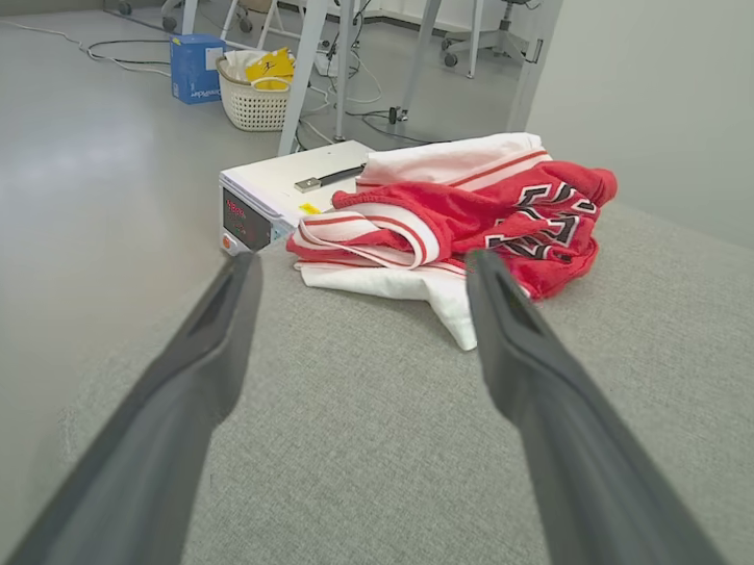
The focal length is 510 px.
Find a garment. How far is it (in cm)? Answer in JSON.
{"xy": [452, 199], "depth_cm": 35.1}
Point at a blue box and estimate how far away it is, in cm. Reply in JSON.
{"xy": [198, 48], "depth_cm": 156.0}
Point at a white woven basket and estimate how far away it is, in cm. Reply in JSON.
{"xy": [253, 105], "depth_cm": 147.1}
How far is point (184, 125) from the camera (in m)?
1.524
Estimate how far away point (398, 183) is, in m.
0.367
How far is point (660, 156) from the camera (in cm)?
68.1
